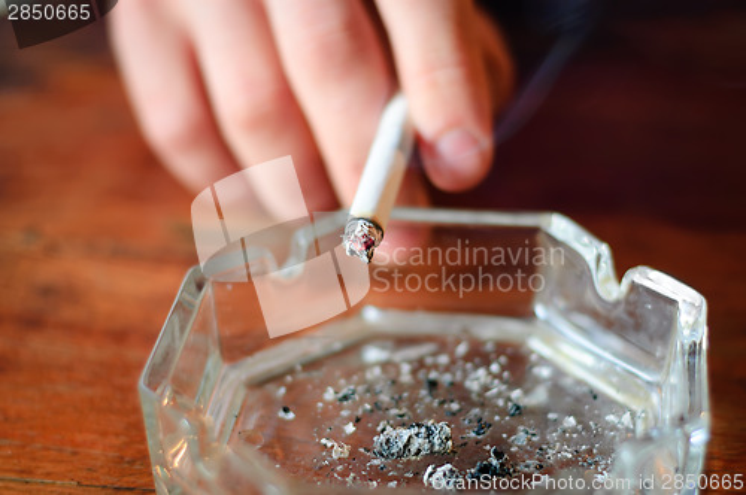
**Question:** I'd like the distance from the camera to the white cigarette paper.
A: 238.5 cm
B: 55.4 cm
C: 26.7 cm
D: 114.9 cm
**Answer:** C

**Question:** For a two-finger grasp, how wide is the white cigarette paper? In centimeters, please.
**Answer:** 0.8 cm.

